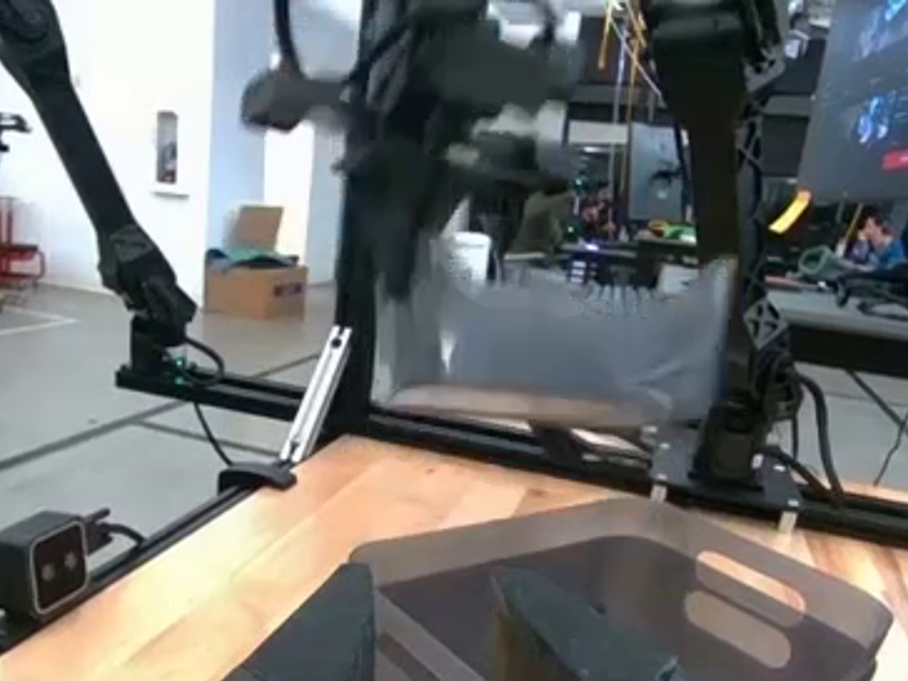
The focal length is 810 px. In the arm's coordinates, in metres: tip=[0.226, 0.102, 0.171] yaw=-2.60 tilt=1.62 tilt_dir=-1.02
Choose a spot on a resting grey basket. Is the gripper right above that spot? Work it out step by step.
Resting grey basket: pixel (667, 622)
Spot straight below the gripper: below the picture
Error right in the picture ≈ 0.160 m
Error up in the picture ≈ 0.274 m
Picture right, in the arm's axes = (cos(yaw), sin(yaw)) = (cos(-2.60), sin(-2.60)) = (-0.857, -0.516)
Picture up, in the arm's axes = (-sin(yaw), cos(yaw)) = (0.516, -0.857)
Move = error right × picture right + error up × picture up = 0.160 × (-0.857, -0.516) + 0.274 × (0.516, -0.857) = (0.004, -0.317) m
New position = tip + move = (0.226, 0.102) + (0.004, -0.317) = (0.230, -0.215) m
Distance to move = √(0.004² + (-0.317)²) = 0.317 m
Lined up (within 0.02 m)? 0.317 ≥ 0.02, so no
